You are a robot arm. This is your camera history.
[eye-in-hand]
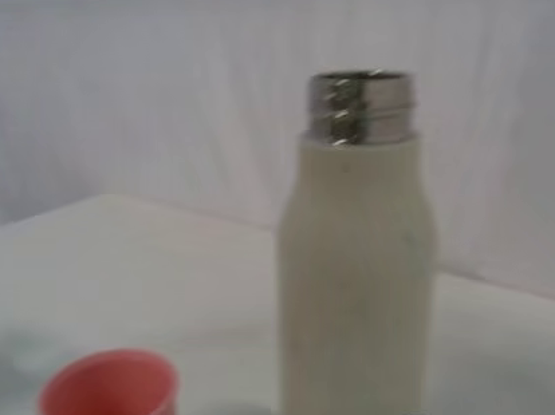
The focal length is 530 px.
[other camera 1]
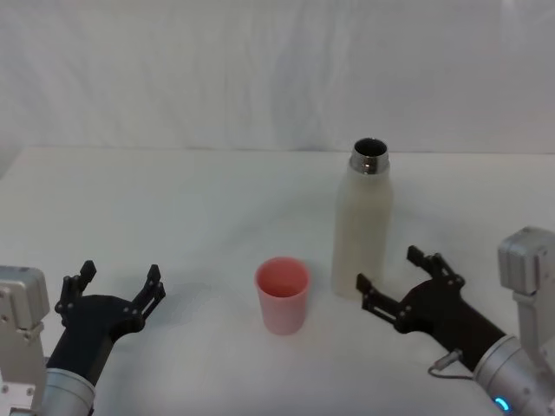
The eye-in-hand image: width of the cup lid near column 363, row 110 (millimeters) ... 26
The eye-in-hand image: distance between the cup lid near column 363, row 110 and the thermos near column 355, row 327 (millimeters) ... 83
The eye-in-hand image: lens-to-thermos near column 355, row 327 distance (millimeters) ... 211
